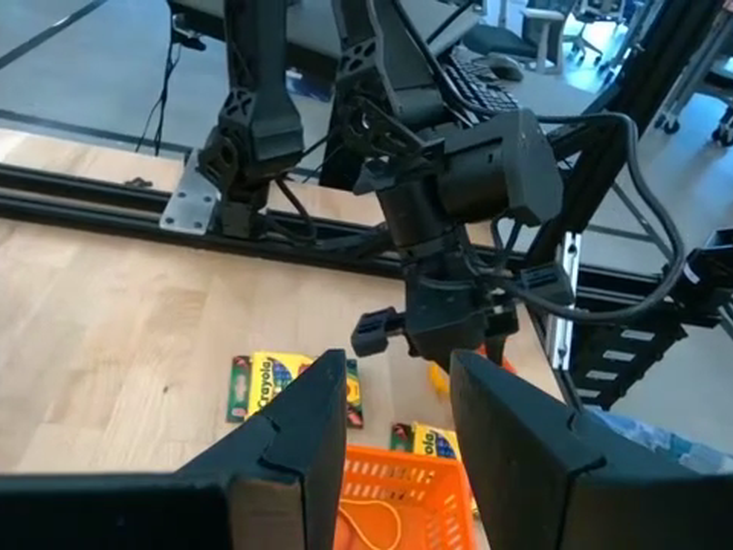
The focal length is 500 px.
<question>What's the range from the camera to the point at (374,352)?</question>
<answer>0.426 m</answer>
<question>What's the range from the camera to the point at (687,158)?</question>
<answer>4.054 m</answer>
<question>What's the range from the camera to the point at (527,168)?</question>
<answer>0.332 m</answer>
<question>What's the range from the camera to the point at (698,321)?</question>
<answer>0.677 m</answer>
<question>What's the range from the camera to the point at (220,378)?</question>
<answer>0.437 m</answer>
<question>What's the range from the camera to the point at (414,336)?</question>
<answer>0.354 m</answer>
